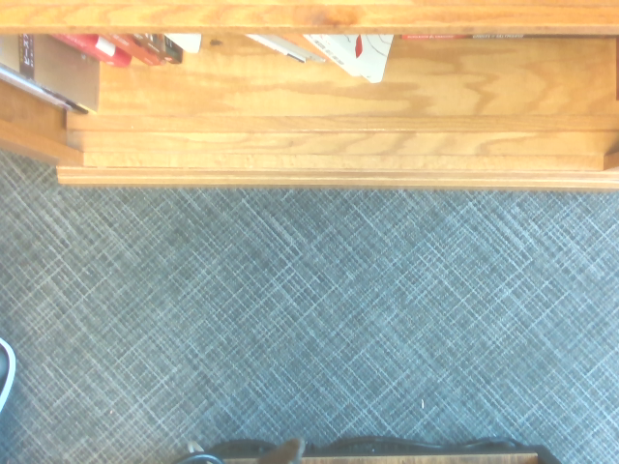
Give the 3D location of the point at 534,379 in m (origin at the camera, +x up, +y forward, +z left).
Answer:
(-0.244, 0.939, -0.354)

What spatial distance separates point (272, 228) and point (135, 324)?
10.77 inches

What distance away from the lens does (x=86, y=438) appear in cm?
96.8

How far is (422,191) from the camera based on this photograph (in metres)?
0.944

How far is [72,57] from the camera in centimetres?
76.0

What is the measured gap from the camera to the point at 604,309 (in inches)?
36.87

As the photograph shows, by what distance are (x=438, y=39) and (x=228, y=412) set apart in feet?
2.160

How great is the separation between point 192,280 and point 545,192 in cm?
58.5

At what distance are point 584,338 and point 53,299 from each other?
857mm

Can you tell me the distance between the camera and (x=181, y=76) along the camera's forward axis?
83.8 cm

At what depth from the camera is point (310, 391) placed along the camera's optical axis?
95.3 centimetres

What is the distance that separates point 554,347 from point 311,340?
15.16 inches

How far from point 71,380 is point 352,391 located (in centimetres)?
46.0

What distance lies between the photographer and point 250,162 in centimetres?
85.2

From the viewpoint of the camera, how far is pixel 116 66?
82.0 cm

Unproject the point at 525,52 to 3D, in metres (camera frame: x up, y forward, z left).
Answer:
(0.239, 0.815, -0.296)

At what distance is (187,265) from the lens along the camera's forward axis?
3.155 feet

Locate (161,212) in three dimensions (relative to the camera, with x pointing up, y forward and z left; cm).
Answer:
(2.2, 96.1, 24.5)
